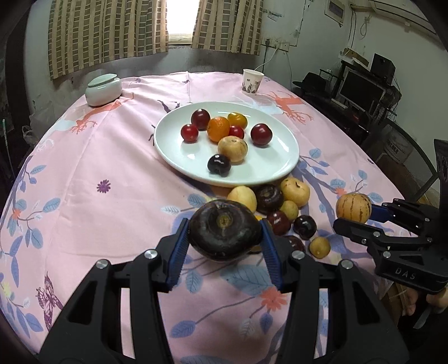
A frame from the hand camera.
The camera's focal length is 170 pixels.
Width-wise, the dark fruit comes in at five centimetres.
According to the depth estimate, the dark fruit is ten centimetres from the camera.
